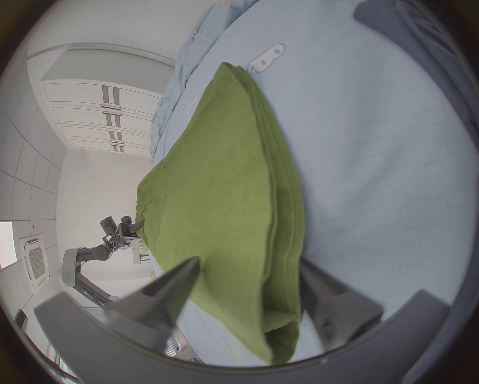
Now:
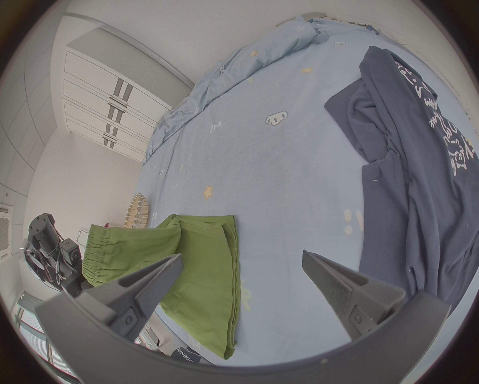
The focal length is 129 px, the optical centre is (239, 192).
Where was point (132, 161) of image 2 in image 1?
[146, 159]
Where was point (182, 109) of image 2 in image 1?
[166, 95]
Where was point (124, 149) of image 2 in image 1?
[134, 150]
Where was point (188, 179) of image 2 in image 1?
hidden
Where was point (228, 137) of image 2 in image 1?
hidden
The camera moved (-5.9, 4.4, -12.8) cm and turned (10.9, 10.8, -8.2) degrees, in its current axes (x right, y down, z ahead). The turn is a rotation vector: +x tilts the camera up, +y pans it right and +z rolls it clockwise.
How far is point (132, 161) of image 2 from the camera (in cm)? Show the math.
In image 1: (146, 159)
Lens distortion: too large to triangulate
Depth by eye ~ 201.8 cm
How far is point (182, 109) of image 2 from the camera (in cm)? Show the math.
In image 1: (166, 95)
Lens distortion: too large to triangulate
Depth by eye ~ 62.9 cm
